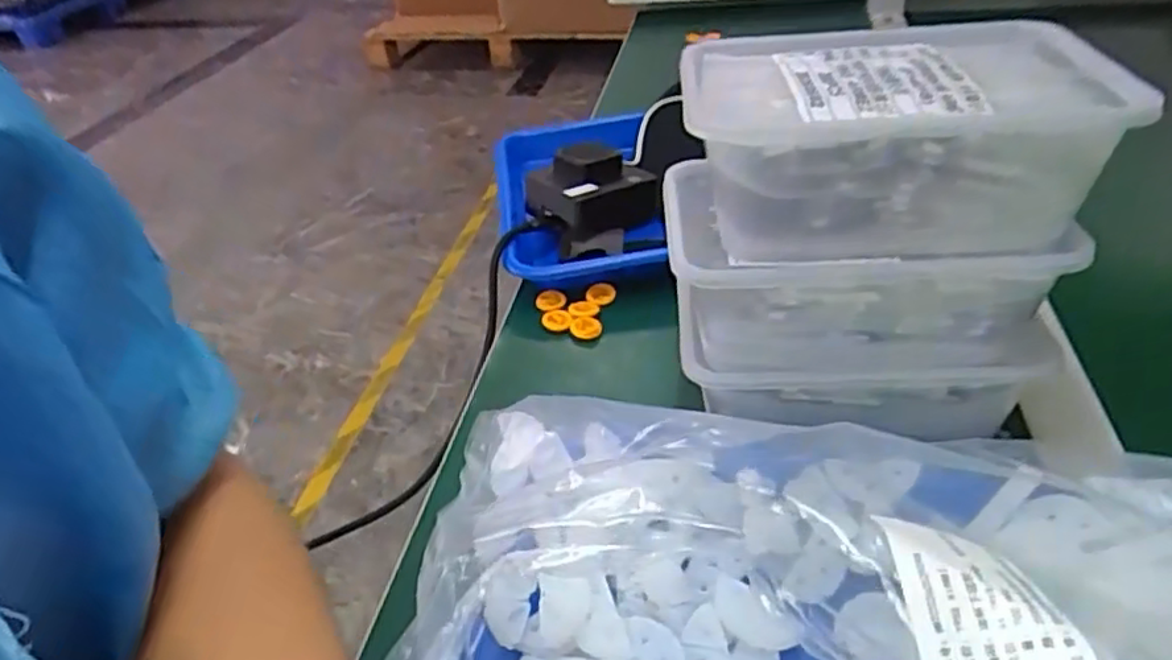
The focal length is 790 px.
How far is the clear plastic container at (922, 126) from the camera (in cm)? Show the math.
Opposite edges: (686, 129), (1163, 98)
Physical size: about 20.7 cm
Size in the image = sqrt((1163 - 686)^2 + (129 - 98)^2) = 478 px
Depth = focal length * physical size / size in the image = 790 * 20.7 / 478 = 34.2 cm
